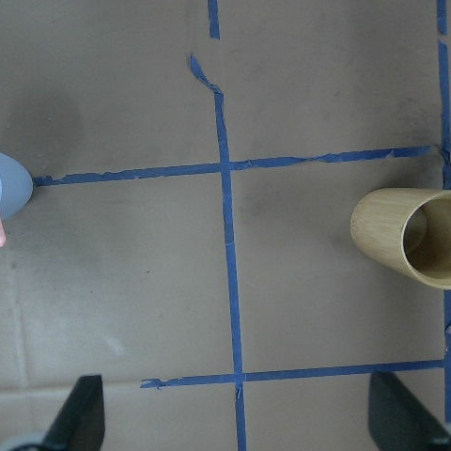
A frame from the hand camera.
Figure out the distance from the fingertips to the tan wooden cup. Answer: 37.3 cm
